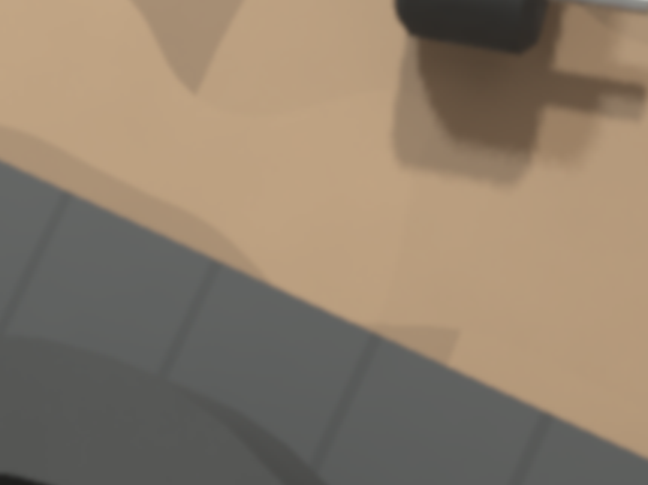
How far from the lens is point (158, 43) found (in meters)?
0.269

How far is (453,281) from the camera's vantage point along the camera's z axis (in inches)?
9.97

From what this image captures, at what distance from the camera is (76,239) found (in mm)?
263

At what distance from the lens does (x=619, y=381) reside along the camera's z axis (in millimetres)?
246

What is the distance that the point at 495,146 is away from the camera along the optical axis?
0.841 ft

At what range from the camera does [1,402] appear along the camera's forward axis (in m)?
0.210

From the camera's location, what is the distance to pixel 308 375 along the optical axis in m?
0.253
